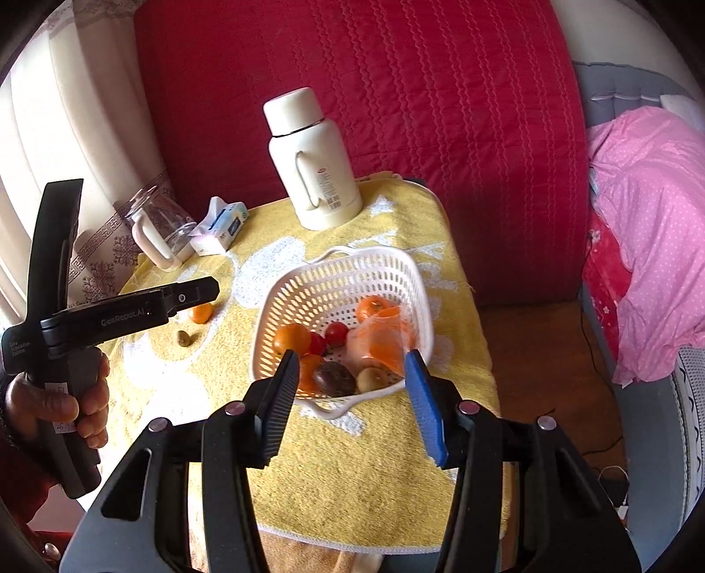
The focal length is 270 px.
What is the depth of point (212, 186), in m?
1.013
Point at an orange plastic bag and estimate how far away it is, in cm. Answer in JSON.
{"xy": [383, 339], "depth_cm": 23.4}
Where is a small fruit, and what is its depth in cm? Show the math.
Location: (290, 337)
Opposite edges: (274, 338), (310, 340)
Apparent size = √((310 − 274)² + (340 − 338)²) = 36 px
True size ≈ 3.6 cm
Depth = focal length × true size / apparent size = 270 × 3.6 / 36 = 27.0 cm
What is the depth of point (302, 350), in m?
0.258
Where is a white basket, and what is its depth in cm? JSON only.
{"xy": [319, 293], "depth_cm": 32.4}
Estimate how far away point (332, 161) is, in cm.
39.8
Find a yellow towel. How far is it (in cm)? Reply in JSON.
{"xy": [353, 482], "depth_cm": 19.7}
